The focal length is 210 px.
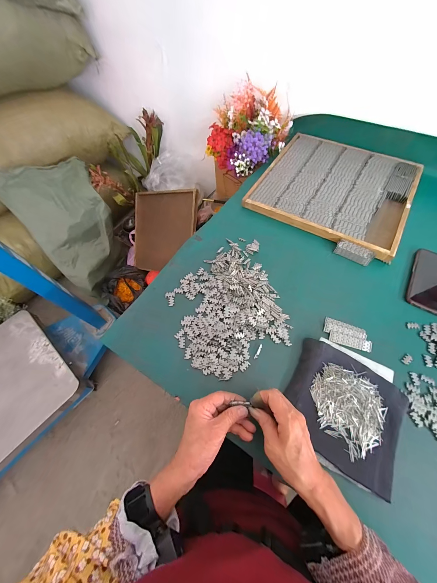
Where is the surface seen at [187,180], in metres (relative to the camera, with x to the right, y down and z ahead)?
(-0.152, -0.547, 1.046)

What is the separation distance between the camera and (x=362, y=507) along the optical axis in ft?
1.068

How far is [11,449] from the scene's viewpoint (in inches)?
28.15

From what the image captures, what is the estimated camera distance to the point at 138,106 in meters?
1.008

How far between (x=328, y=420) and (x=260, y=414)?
128 mm

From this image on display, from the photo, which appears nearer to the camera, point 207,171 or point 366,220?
point 366,220

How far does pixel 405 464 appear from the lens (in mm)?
334

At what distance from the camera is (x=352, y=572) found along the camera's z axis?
0.232 metres

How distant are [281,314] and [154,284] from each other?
11.60 inches

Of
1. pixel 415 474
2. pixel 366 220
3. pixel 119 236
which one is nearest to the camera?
pixel 415 474

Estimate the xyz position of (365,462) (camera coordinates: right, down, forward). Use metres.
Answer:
(0.230, 0.267, 0.332)

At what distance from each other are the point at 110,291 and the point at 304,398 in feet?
3.362

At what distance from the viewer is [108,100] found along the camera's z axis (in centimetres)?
100.7

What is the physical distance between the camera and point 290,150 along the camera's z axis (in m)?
0.691

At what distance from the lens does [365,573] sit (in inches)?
8.88

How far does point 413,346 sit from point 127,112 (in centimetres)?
142.5

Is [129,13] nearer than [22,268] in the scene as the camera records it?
No

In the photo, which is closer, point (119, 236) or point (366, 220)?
point (366, 220)

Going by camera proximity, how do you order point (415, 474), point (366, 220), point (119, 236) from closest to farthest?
point (415, 474) < point (366, 220) < point (119, 236)

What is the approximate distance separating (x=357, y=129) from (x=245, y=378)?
83.4 centimetres

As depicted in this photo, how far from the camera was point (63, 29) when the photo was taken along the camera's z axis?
795 mm

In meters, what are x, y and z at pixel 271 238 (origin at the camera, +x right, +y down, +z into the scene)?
(0.141, -0.142, 0.566)

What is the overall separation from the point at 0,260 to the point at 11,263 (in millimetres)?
25
